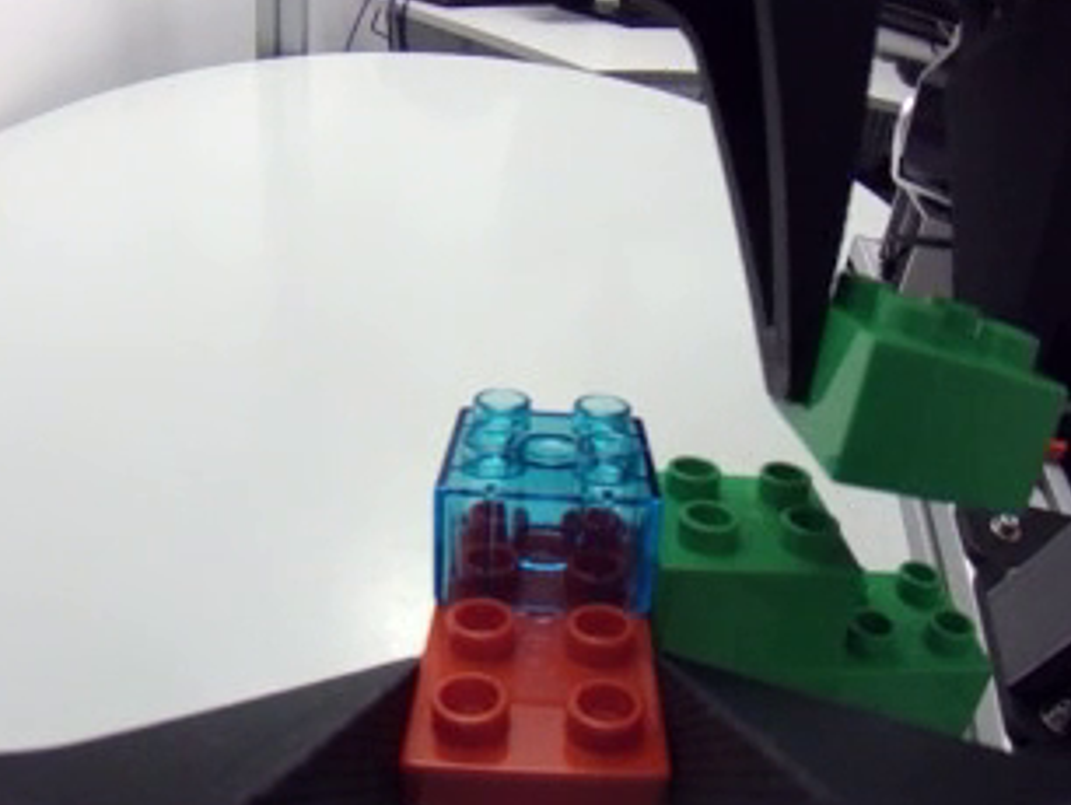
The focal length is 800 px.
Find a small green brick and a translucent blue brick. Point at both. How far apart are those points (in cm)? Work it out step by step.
Small green brick: pixel (929, 414), depth ≈ 8.8 cm
Translucent blue brick: pixel (547, 488), depth ≈ 11.1 cm
Difference across the image ≈ 4.7 cm
Depth difference = 11.1 - 8.8 = 2.3 cm
Distance = sqrt(difference across the image^2 + depth difference^2) = sqrt(4.7^2 + 2.3^2) = 5.2 cm
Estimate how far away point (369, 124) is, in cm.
69.7
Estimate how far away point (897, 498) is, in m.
0.35
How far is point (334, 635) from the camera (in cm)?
27.1
